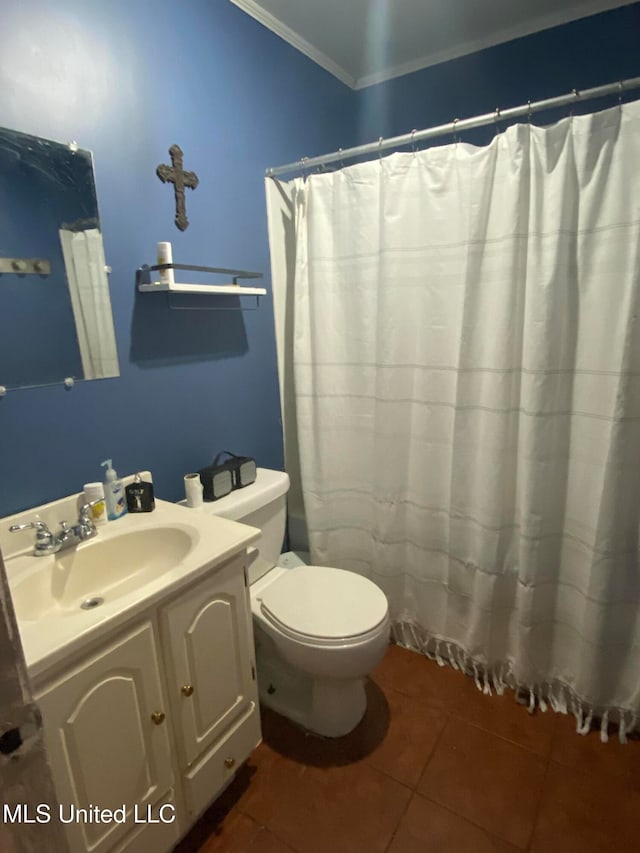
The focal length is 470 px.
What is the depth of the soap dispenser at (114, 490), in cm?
136.6
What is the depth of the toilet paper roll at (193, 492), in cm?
154.6
